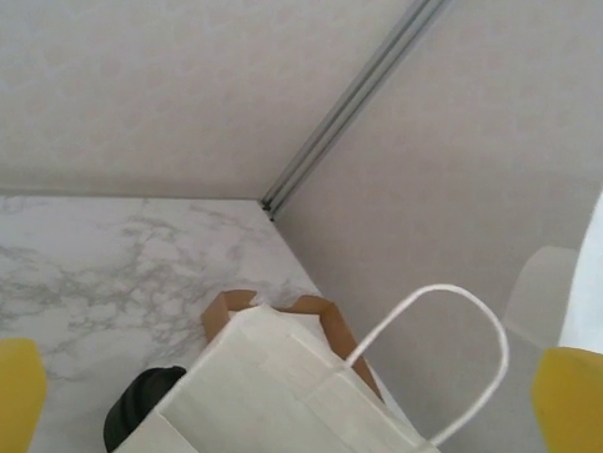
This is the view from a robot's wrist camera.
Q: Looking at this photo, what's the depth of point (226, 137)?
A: 30.7 inches.
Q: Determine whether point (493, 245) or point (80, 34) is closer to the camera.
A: Point (80, 34).
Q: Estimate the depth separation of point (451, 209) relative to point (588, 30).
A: 5.0 inches.
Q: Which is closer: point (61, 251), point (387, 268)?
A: Point (61, 251).
